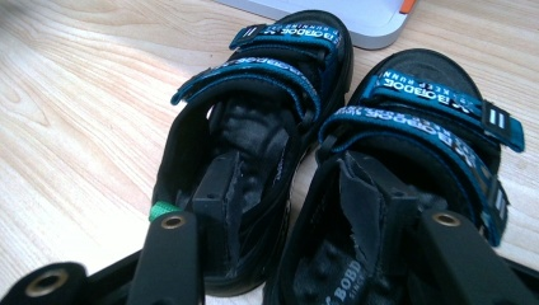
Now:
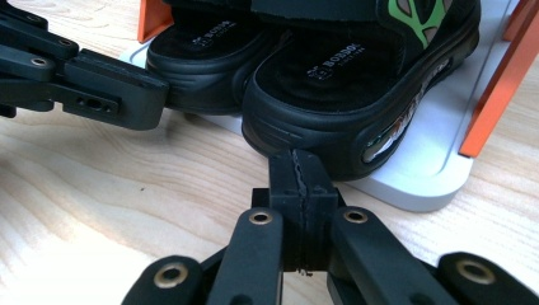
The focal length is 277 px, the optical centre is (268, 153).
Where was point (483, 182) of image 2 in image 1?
[415, 31]
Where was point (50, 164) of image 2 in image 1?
[145, 48]
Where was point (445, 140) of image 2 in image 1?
[394, 6]
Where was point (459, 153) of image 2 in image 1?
[399, 12]
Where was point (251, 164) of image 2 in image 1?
hidden
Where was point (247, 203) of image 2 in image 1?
hidden
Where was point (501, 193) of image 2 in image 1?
[423, 37]
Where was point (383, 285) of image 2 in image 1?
on the gripper
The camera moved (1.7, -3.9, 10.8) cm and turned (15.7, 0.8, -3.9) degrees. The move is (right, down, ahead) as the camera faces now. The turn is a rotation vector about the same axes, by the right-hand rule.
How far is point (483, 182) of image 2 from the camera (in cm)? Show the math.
Same point in image 1: (415, 31)
Lens distortion: small
With the camera's turn undone = (415, 31) rotated by (-15.7, -0.8, 3.9) degrees = (405, 123)
Disparity in x = 405 - 483 = -78 px
Pixels from centre = 405 - 268 = 137 px
Depth = (focal length * move right - pixels from centre * move ahead) / disparity = (277 * 1.7 - 137 * 10.8) / (-78) = (470.9 - 1479.6) / (-78) = -1008.7 / (-78) = 12.9 cm
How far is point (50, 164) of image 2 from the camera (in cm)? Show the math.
Same point in image 1: (145, 48)
Lens distortion: small
With the camera's turn undone = (145, 48) rotated by (-15.7, -0.8, 3.9) degrees = (153, 120)
Disparity in x = 153 - 50 = 103 px
Pixels from centre = 153 - 268 = -115 px
Depth = (focal length * move right - pixels from centre * move ahead) / disparity = (277 * 1.7 - (-115) * 10.8) / 103 = (470.9 - (-1242)) / 103 = 1712.9 / 103 = 16.6 cm
